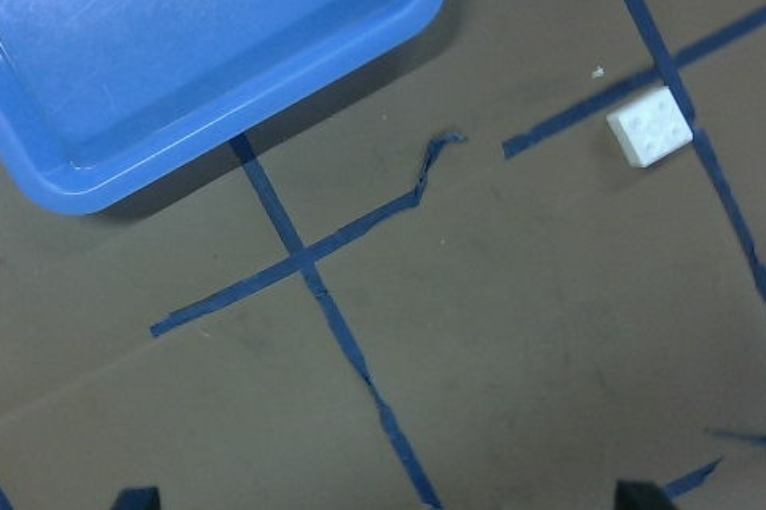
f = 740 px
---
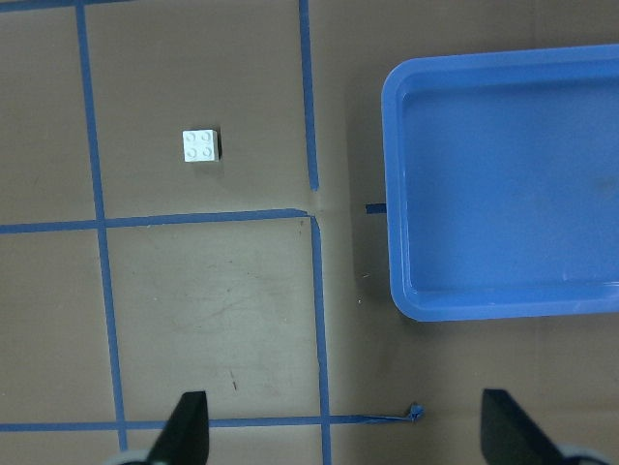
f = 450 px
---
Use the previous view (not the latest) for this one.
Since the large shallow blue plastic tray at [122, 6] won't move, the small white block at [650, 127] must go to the left in the image to meet it.
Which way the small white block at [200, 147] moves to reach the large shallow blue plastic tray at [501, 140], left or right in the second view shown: right.
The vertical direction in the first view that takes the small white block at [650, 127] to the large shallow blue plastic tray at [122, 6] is up.
